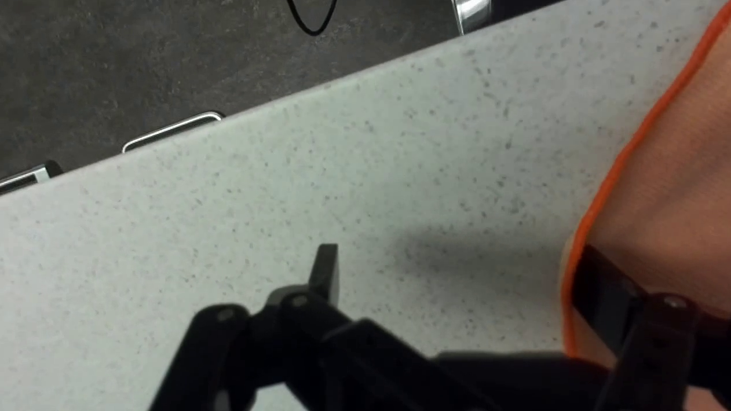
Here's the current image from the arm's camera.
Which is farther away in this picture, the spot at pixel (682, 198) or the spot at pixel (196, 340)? spot at pixel (682, 198)
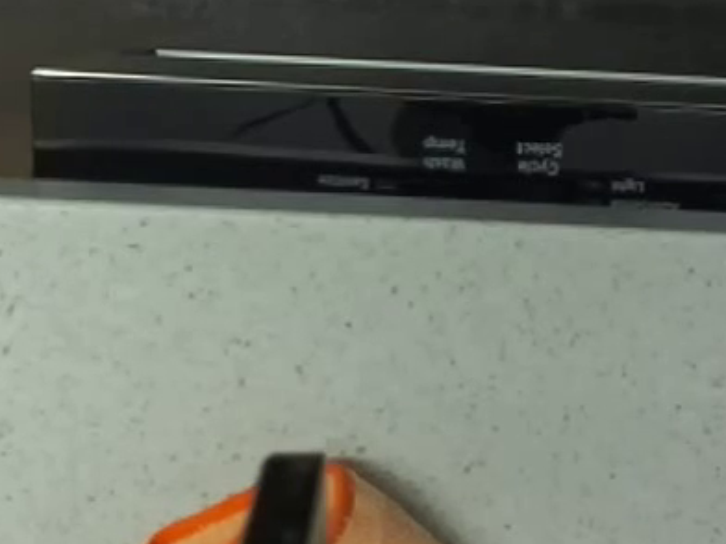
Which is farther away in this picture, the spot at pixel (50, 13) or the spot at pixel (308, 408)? spot at pixel (50, 13)
